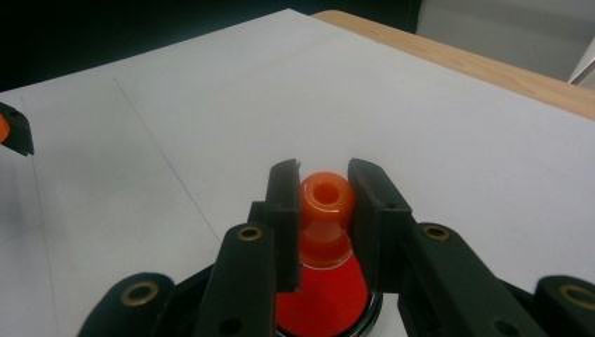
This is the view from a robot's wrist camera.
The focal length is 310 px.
- point x=31, y=256 depth estimate: 8 inches
- depth reading for point x=347, y=82: 13 inches
- true distance point x=351, y=25 to point x=48, y=115: 16 inches
